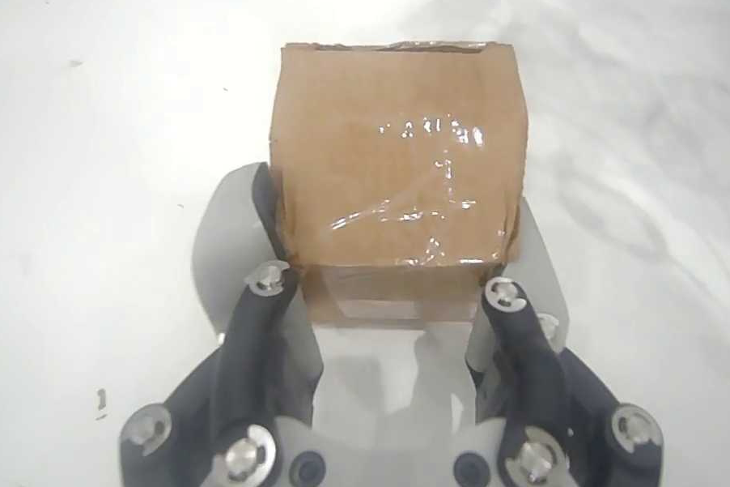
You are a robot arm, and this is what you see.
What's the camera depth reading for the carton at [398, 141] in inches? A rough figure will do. 4
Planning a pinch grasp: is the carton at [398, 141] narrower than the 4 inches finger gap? yes
